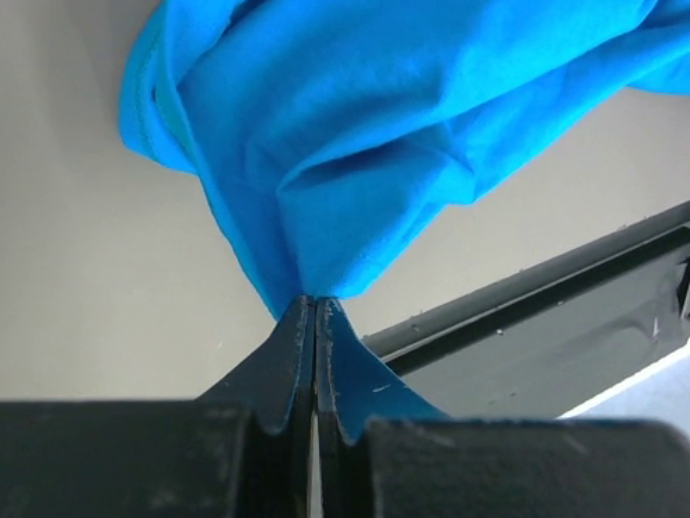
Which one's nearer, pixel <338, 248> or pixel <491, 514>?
pixel <491, 514>
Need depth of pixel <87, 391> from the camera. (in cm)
24.2 centimeters
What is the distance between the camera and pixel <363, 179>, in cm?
18.3 centimeters
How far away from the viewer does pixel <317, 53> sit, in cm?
18.0 centimeters
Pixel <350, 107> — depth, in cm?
18.3 centimeters
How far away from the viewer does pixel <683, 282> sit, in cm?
44.3 centimeters
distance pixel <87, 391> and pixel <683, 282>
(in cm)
43.4 centimeters
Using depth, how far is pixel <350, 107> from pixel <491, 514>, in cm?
16.5 centimeters
